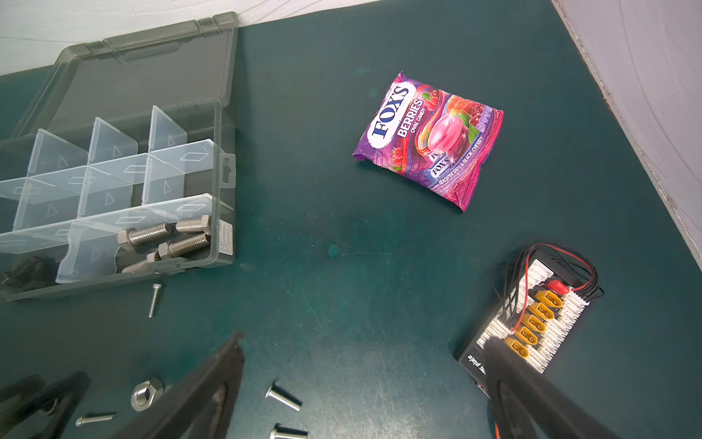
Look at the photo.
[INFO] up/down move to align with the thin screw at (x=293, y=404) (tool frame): 18.7 centimetres down
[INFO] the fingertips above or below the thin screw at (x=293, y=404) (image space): above
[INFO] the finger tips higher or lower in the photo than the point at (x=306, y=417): higher
